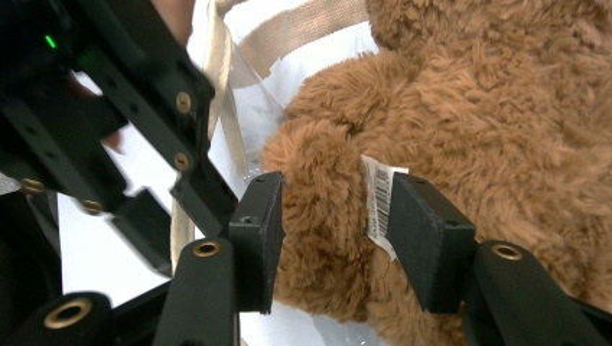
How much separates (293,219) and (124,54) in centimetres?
8.4

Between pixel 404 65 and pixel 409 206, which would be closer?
pixel 409 206

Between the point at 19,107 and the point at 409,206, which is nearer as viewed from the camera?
the point at 409,206

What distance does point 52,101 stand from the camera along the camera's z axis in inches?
4.60

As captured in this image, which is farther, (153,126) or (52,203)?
(52,203)

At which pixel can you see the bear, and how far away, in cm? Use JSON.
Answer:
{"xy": [505, 144], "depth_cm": 12.7}

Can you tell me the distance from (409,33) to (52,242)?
453 mm

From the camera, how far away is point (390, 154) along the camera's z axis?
0.442 feet

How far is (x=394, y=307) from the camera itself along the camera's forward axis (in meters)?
0.125

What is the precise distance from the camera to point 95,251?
0.285 m

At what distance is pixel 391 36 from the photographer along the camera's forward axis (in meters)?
0.153

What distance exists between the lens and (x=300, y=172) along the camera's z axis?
132 mm

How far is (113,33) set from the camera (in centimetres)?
9.4

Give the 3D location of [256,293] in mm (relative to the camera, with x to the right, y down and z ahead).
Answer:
(-11, 27, 71)

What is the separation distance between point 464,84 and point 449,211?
87 millimetres

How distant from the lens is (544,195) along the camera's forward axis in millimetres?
122

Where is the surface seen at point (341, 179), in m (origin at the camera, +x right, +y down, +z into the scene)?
(0.015, 0.003, 0.132)
